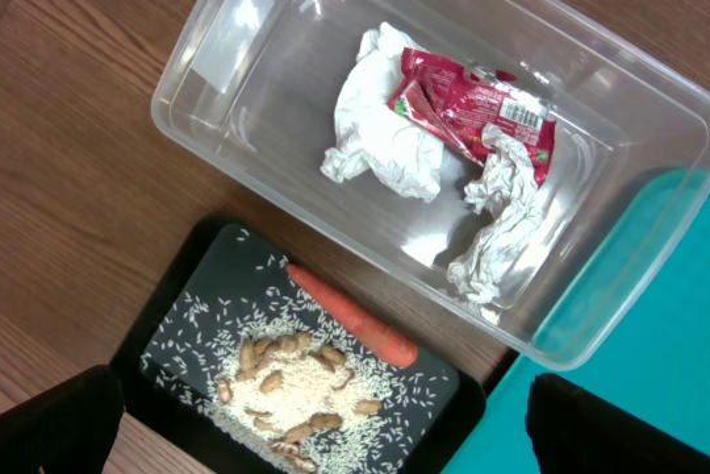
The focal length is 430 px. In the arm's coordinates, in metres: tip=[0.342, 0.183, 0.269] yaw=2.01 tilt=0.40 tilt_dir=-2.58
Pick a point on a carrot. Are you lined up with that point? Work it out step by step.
Carrot: at (387, 342)
Spot straight below the gripper: (341, 260)
Offset right in the picture ≈ 0.039 m
Offset up in the picture ≈ -0.063 m
Picture right, in the arm's axes = (cos(yaw), sin(yaw)) = (cos(2.01), sin(2.01)) = (-0.425, 0.905)
Picture up, in the arm's axes = (-sin(yaw), cos(yaw)) = (-0.905, -0.425)
Move = offset right · picture right + offset up · picture up = 0.039 · (-0.425, 0.905) + (-0.063) · (-0.905, -0.425) = (0.040, 0.062) m
New position = tip + move = (0.342, 0.183) + (0.040, 0.062) = (0.382, 0.245) m
Length of the move = √(0.040² + 0.062²) = 0.074 m
Lined up (within 0.02 m)? 0.074 ≥ 0.02, so no
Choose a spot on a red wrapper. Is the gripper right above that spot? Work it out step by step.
Red wrapper: at (451, 99)
Spot straight below the gripper: (341, 260)
Offset right in the picture ≈ 0.079 m
Offset up in the picture ≈ 0.123 m
Picture right, in the arm's axes = (cos(yaw), sin(yaw)) = (cos(2.01), sin(2.01)) = (-0.425, 0.905)
Picture up, in the arm's axes = (-sin(yaw), cos(yaw)) = (-0.905, -0.425)
Move = offset right · picture right + offset up · picture up = 0.079 · (-0.425, 0.905) + 0.123 · (-0.905, -0.425) = (-0.145, 0.019) m
New position = tip + move = (0.342, 0.183) + (-0.145, 0.019) = (0.197, 0.202) m
Length of the move = √((-0.145)² + 0.019²) = 0.146 m
Lined up (within 0.02 m)? 0.146 ≥ 0.02, so no
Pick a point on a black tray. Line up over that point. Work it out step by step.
Black tray: at (224, 245)
Spot straight below the gripper: (341, 260)
Offset right in the picture ≈ -0.102 m
Offset up in the picture ≈ 0.011 m
Picture right, in the arm's axes = (cos(yaw), sin(yaw)) = (cos(2.01), sin(2.01)) = (-0.425, 0.905)
Picture up, in the arm's axes = (-sin(yaw), cos(yaw)) = (-0.905, -0.425)
Move = offset right · picture right + offset up · picture up = -0.102 · (-0.425, 0.905) + 0.011 · (-0.905, -0.425) = (0.033, -0.097) m
New position = tip + move = (0.342, 0.183) + (0.033, -0.097) = (0.375, 0.086) m
Length of the move = √(0.033² + (-0.097)²) = 0.102 m
Already lined up (within 0.02 m)? 0.102 ≥ 0.02, so no
